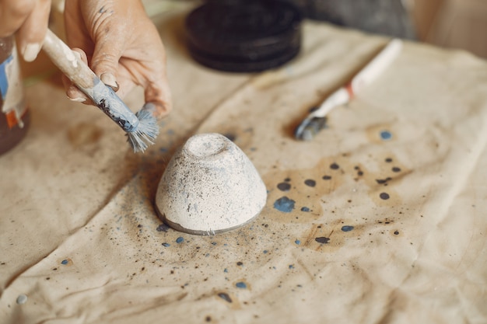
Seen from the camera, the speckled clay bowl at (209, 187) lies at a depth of 57 centimetres.
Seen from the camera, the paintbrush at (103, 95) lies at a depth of 56 centimetres.
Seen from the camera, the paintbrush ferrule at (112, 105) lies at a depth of 57 centimetres.
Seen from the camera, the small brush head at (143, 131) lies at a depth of 60 centimetres.
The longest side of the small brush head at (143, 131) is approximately 3 centimetres.
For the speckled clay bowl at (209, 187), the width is 8 centimetres.
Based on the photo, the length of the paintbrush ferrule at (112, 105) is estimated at 4 centimetres.
